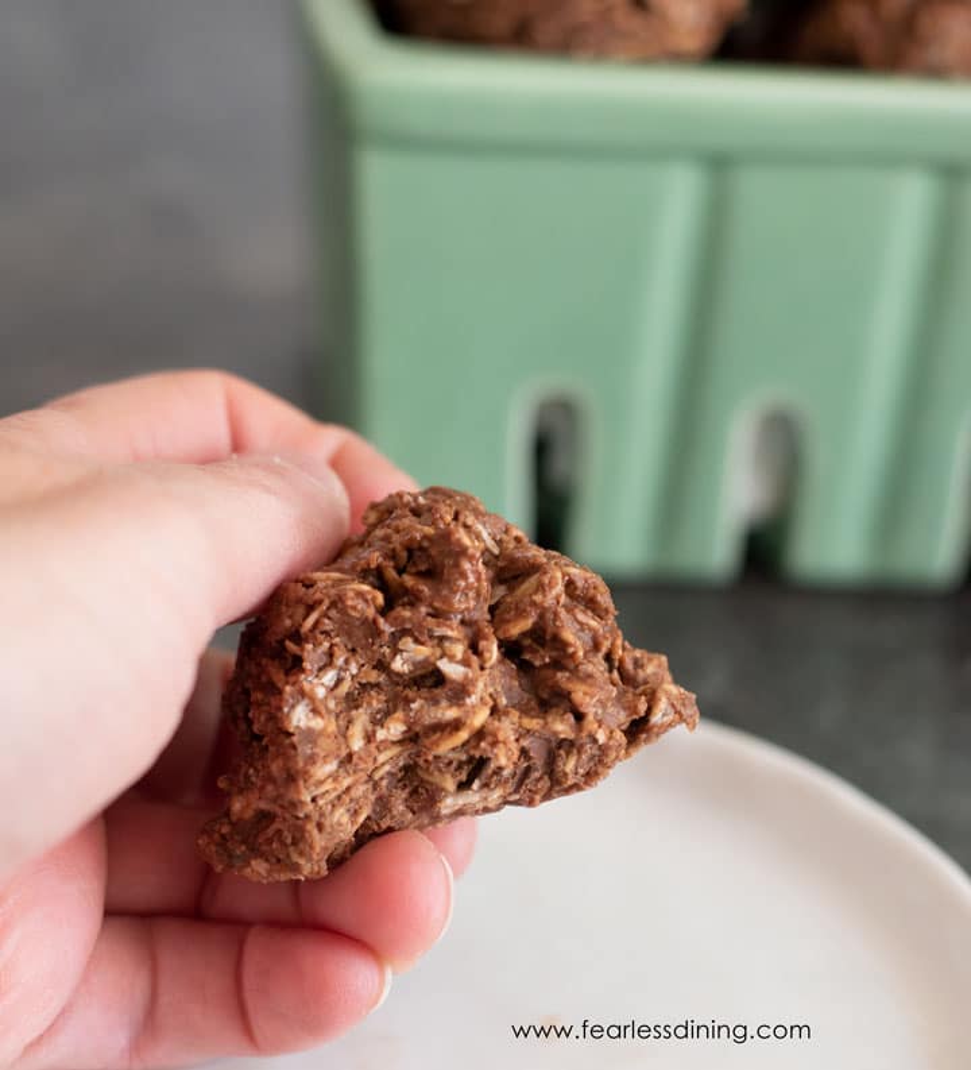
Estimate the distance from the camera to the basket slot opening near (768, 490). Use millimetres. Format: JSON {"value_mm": 394}
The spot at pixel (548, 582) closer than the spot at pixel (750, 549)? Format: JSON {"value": true}
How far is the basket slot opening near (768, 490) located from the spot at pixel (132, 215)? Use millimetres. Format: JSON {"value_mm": 201}
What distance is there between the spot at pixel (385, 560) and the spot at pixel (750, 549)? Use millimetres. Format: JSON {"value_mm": 161}
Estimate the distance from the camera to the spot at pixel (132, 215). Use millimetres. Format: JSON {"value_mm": 537}
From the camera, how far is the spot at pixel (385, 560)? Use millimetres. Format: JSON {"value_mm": 250}
